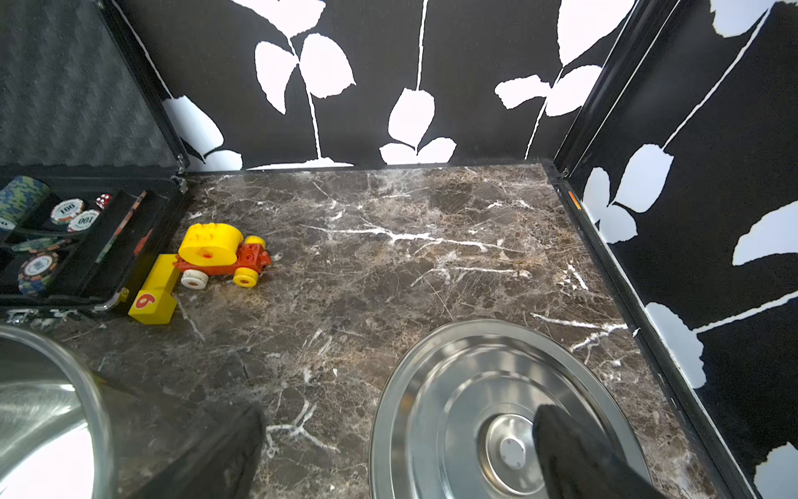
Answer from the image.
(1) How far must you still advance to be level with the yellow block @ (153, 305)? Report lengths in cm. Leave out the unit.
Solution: 19.8
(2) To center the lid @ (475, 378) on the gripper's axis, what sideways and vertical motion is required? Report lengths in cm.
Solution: right: 8.5; down: 15.6
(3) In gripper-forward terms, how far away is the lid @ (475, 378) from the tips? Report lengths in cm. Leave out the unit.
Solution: 15.3
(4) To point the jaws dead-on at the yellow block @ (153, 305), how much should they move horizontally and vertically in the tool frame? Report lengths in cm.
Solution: left: 27.9; down: 10.2
